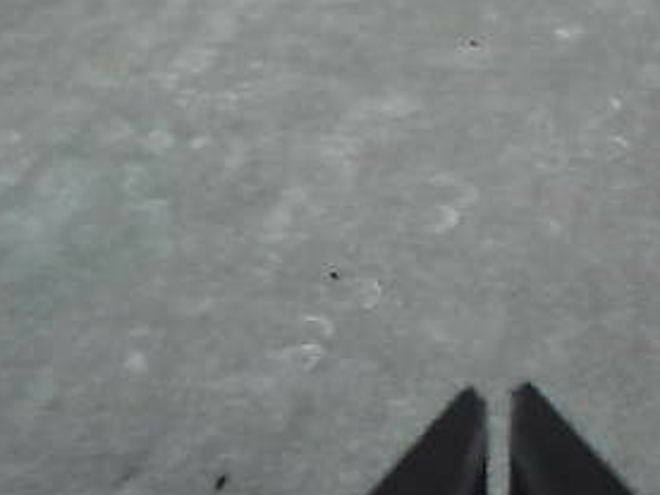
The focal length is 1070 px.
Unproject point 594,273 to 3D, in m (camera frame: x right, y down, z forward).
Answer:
(0.080, 0.008, 0.321)

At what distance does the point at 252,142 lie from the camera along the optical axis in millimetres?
411

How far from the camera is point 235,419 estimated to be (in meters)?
0.297

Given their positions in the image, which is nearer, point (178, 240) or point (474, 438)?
point (474, 438)

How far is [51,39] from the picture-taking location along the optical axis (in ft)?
1.666

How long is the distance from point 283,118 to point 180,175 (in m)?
0.049

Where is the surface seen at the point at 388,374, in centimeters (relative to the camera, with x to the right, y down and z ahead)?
(1.6, 3.5, 30.1)

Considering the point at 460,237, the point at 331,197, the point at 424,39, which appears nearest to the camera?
the point at 460,237

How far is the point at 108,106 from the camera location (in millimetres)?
450

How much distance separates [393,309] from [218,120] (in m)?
0.141

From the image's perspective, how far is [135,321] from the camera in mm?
337

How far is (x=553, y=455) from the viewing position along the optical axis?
0.102m

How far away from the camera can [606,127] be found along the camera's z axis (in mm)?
385

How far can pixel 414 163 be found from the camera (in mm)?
384

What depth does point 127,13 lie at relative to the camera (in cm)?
52.2

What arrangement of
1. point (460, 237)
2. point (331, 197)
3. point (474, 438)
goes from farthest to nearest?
1. point (331, 197)
2. point (460, 237)
3. point (474, 438)

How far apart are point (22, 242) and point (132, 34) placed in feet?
0.508

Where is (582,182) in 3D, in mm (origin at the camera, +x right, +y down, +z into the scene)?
(85, -22, 360)

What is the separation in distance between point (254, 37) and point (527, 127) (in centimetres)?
14.8

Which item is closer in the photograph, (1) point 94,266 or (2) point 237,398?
(2) point 237,398

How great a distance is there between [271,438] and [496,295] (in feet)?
0.259

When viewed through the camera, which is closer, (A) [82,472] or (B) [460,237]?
(A) [82,472]

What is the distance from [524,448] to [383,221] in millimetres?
256
